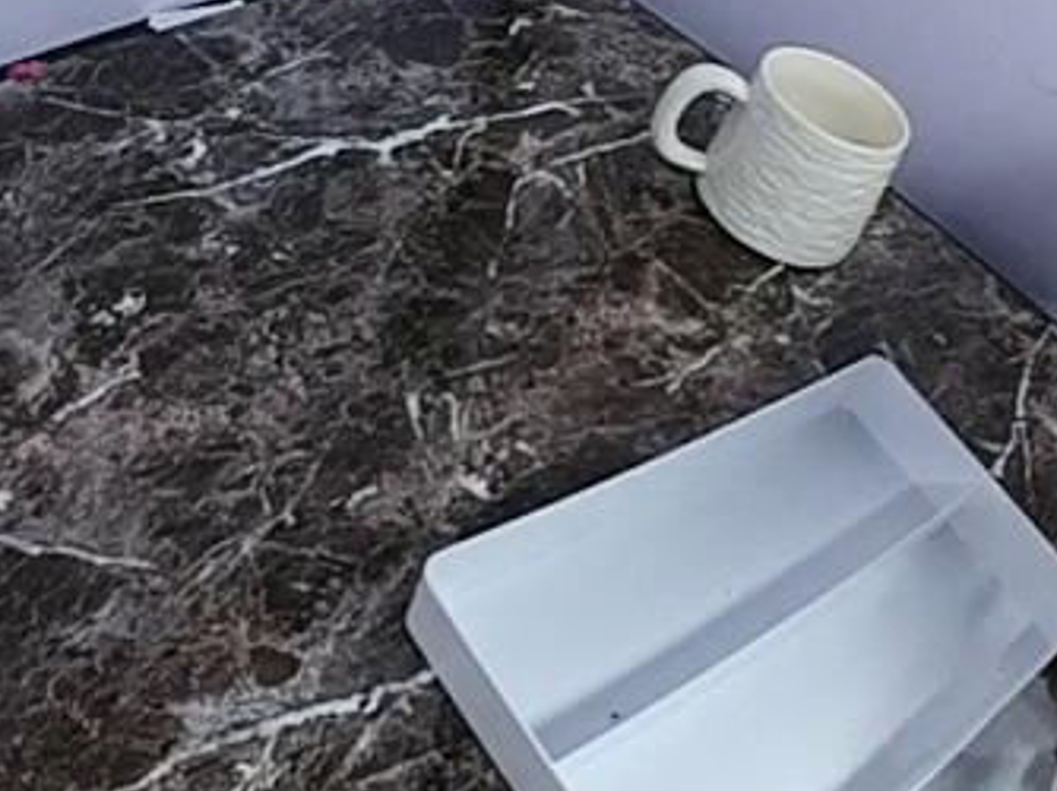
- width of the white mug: 12.7 centimetres
